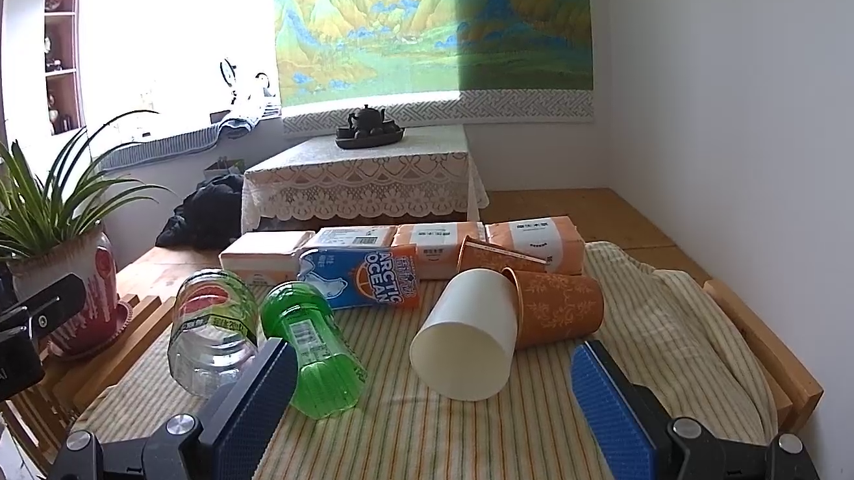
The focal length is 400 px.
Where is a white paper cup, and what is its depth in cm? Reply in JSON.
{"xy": [461, 351], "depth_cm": 27.1}
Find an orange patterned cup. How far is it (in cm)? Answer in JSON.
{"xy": [558, 307], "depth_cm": 31.6}
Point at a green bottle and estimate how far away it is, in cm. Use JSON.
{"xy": [295, 313], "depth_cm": 30.7}
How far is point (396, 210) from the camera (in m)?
1.175
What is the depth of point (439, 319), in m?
0.274
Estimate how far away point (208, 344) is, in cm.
26.2
